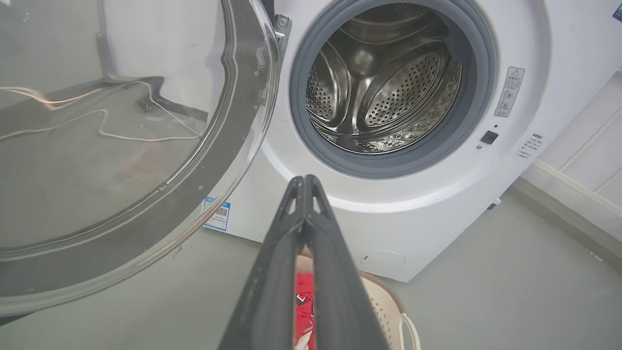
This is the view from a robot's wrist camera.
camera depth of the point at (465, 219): 53 cm
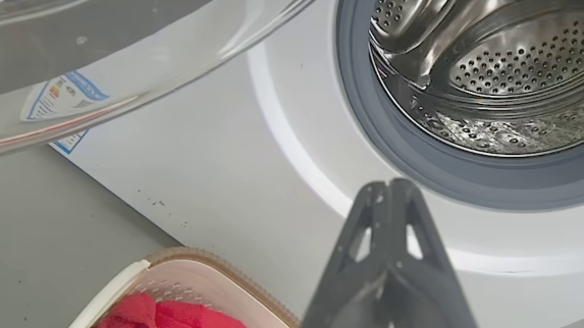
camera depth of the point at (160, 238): 67 cm
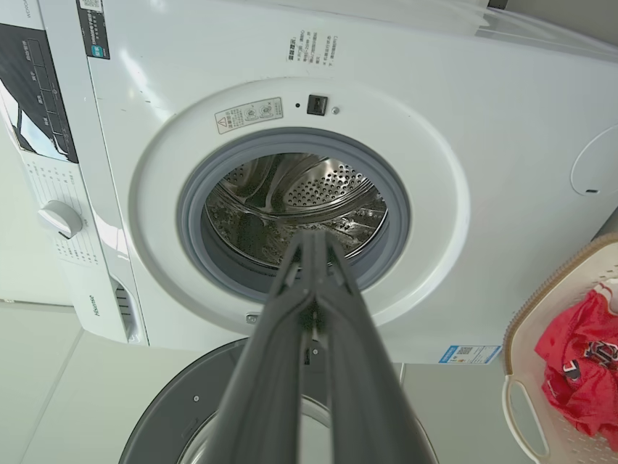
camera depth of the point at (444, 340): 71 cm
